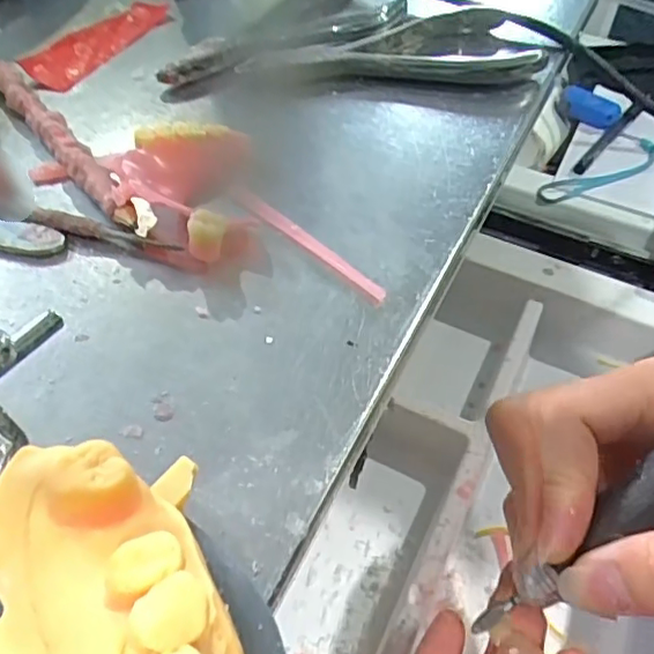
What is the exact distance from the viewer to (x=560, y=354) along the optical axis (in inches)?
16.16

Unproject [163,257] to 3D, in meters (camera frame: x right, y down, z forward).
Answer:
(-0.051, -0.022, 0.199)

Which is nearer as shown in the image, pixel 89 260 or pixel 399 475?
pixel 89 260

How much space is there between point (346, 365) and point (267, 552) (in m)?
0.056

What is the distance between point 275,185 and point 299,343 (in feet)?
0.230

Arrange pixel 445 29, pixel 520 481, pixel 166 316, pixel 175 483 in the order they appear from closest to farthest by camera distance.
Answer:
pixel 175 483
pixel 166 316
pixel 520 481
pixel 445 29

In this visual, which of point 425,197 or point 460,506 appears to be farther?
point 460,506

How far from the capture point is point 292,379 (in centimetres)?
17.4

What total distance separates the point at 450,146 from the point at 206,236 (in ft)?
0.354

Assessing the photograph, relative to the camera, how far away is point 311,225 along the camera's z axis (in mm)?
215

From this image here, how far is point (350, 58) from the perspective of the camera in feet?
0.895

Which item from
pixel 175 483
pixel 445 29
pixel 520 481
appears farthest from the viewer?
pixel 445 29

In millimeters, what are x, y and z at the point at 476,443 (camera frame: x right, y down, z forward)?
(77, 60, 331)

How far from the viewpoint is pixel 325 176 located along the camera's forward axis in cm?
22.8

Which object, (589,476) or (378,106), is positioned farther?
(378,106)

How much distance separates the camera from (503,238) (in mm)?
436

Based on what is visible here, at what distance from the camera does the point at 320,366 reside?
178 mm

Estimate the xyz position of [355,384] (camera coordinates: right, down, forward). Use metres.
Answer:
(0.008, 0.016, 0.175)

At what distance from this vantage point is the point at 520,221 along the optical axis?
462mm

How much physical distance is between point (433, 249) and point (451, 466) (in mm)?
167

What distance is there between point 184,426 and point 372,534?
19.2 cm

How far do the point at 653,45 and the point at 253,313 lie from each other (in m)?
0.514

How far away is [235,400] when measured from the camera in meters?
0.168
